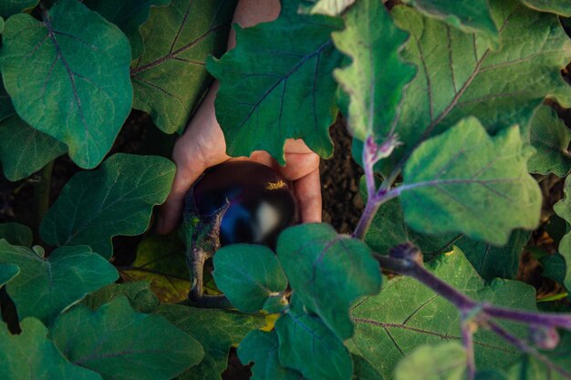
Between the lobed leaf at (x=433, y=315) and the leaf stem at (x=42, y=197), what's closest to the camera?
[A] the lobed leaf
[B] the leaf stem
[A] the lobed leaf
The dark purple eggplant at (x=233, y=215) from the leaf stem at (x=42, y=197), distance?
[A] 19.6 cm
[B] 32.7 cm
[A] 19.6 cm
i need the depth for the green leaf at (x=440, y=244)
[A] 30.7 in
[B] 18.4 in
[A] 30.7 in
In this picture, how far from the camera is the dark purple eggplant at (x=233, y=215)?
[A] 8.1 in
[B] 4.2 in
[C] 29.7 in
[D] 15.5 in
[C] 29.7 in
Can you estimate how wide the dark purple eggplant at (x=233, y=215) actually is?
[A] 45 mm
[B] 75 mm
[B] 75 mm
